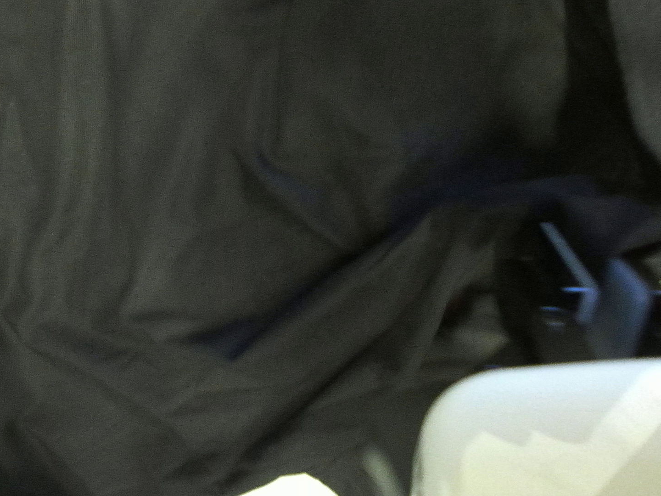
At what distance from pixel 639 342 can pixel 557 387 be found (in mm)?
52

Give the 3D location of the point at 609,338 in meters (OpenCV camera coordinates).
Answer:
(0.069, 0.022, 0.120)

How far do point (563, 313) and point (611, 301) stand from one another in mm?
15

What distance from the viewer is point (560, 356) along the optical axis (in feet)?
0.337

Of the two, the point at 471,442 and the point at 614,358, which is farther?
the point at 614,358

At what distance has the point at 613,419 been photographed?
0.231ft

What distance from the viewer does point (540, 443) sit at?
68 millimetres

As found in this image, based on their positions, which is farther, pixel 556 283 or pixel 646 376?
pixel 556 283

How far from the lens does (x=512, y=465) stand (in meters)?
0.067

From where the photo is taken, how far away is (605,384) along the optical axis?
7.6 centimetres

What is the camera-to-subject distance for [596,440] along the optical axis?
6.8cm

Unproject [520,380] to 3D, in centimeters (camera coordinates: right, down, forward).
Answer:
(3.0, 2.1, 7.8)

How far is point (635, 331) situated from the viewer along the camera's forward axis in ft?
0.375

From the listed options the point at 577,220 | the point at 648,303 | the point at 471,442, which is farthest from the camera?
the point at 577,220

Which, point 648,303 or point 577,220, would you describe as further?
point 577,220

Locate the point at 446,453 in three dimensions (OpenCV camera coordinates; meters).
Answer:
(0.017, 0.029, 0.071)

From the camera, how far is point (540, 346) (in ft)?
0.358

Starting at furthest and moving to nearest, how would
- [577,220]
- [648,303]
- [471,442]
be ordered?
[577,220] > [648,303] > [471,442]

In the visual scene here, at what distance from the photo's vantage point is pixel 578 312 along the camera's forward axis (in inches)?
4.56

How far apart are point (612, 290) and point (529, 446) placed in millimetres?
70

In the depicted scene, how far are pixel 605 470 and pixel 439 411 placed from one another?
2.4 centimetres

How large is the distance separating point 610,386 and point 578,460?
0.016 m
